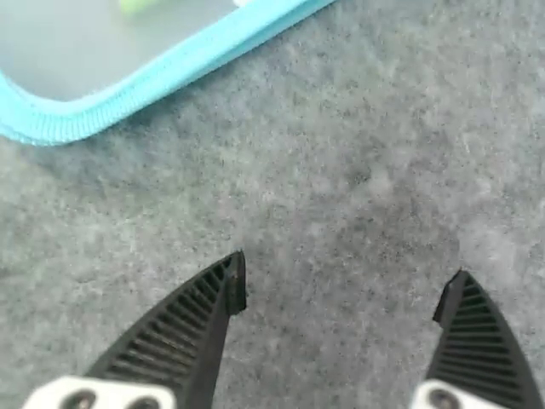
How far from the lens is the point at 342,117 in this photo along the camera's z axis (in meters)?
0.163

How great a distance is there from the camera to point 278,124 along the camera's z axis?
156 mm

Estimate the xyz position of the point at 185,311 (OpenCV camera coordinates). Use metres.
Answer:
(-0.025, 0.028, 0.100)

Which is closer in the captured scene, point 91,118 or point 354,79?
point 91,118

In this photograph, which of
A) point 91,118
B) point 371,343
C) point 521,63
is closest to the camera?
point 91,118

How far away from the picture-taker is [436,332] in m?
0.155

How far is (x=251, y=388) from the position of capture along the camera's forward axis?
138mm

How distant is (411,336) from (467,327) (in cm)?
5.8

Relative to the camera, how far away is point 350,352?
0.482 feet

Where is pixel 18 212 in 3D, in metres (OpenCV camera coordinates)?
(-0.090, 0.003, 0.132)

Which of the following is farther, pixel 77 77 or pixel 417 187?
pixel 417 187

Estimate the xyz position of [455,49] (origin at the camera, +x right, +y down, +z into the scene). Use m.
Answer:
(0.082, -0.072, 0.180)

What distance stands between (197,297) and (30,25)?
12.1 cm

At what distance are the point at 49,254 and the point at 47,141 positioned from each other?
0.126 feet

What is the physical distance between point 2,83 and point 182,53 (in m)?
0.060

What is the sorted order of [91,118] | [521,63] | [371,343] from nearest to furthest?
1. [91,118]
2. [371,343]
3. [521,63]

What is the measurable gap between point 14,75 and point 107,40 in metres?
0.035

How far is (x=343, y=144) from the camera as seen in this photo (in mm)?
161

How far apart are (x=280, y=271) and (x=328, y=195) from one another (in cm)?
3.6

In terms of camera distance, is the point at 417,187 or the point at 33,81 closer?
the point at 33,81

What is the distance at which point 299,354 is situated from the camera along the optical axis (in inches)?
5.63

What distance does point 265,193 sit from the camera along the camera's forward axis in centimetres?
15.0

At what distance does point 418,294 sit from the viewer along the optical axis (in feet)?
0.513
